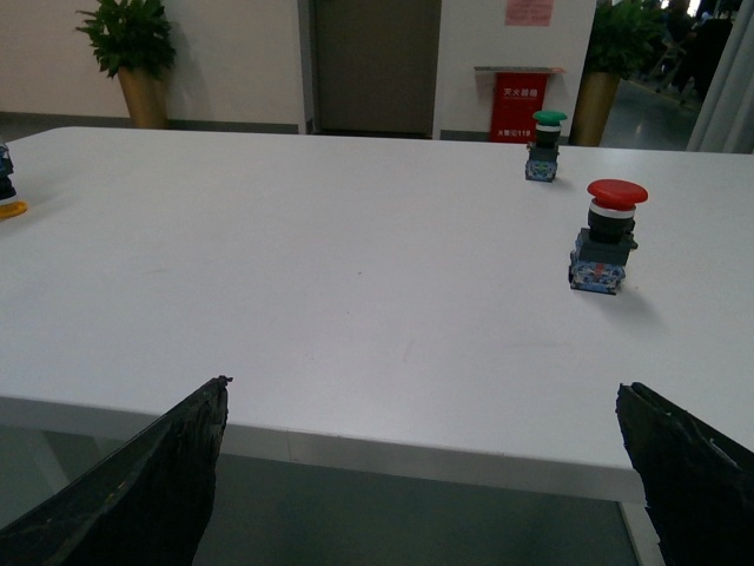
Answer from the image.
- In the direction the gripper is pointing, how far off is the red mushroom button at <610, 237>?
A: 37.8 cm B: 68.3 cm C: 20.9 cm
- C
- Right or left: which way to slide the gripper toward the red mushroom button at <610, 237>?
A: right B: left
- A
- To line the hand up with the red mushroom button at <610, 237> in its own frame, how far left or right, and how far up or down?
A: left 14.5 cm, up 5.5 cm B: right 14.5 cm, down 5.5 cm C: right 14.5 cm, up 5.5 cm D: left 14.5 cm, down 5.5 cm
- B
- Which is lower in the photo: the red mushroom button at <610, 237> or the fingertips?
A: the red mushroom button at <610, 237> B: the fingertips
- B
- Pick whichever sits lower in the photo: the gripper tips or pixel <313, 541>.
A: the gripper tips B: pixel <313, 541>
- B
